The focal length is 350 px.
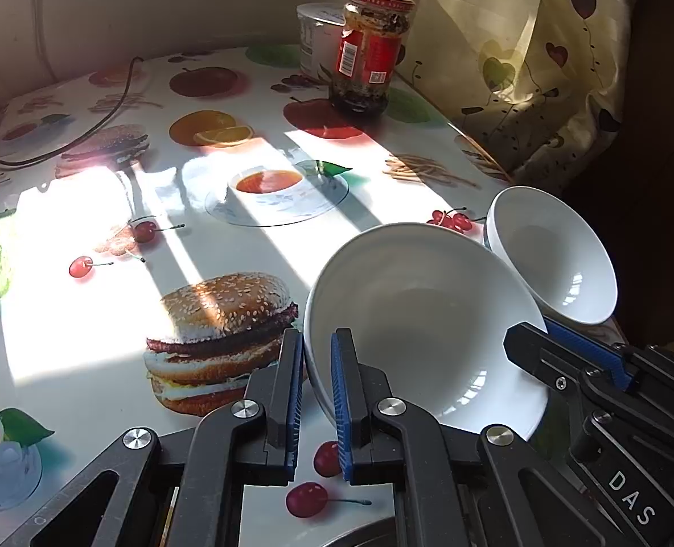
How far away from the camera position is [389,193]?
0.910 feet

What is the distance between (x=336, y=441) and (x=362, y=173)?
0.210m

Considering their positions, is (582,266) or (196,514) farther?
(582,266)

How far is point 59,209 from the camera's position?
205 millimetres

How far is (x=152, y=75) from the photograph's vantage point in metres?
0.337

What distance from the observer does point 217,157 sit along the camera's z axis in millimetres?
266

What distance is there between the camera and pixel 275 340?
7.48 inches

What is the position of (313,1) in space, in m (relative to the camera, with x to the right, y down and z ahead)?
(-0.028, -0.408, 0.408)

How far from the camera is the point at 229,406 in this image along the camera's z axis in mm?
81

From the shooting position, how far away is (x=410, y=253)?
6.40 inches

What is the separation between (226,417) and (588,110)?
0.630 metres

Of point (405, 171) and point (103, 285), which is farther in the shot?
point (405, 171)

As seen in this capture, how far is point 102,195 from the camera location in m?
0.221

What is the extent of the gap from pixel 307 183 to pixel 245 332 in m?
0.131

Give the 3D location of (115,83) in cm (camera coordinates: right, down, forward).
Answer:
(-27.0, -23.1, 31.8)

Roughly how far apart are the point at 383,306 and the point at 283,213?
4.63 inches

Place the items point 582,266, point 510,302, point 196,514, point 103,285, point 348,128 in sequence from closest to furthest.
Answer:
1. point 196,514
2. point 510,302
3. point 103,285
4. point 582,266
5. point 348,128

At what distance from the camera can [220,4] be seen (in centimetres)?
35.7

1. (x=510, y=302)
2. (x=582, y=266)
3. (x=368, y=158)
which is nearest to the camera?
(x=510, y=302)

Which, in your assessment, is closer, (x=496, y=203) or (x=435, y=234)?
(x=435, y=234)

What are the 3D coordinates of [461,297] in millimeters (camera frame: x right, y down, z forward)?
(63, 13, 168)

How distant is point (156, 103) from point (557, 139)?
0.565 m

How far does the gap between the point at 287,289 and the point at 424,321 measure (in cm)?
8.5
